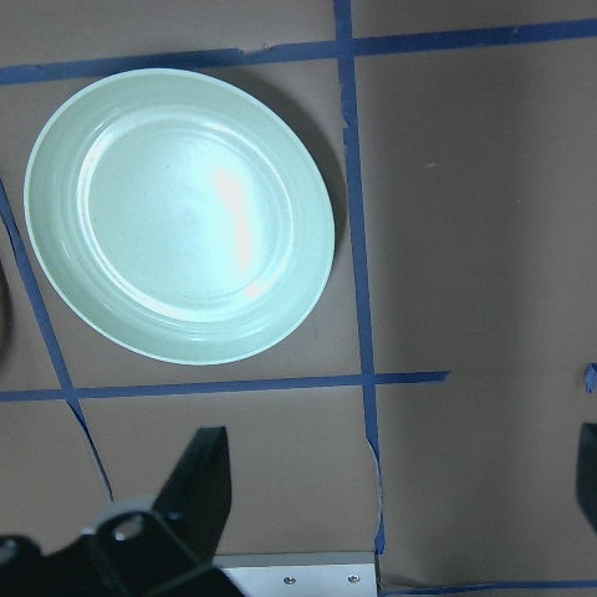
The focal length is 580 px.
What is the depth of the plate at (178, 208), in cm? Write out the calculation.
True size ≈ 19.3 cm
Opposite edges: (65, 103), (292, 330)
Size in pixels = √((292 − 65)² + (330 − 103)²) = 321 px
Depth = focal length × true size / size in pixels = 580 × 19.3 / 321 = 34.9 cm
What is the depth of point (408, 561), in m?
0.536
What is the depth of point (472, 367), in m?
0.438
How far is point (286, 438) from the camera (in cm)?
47.2
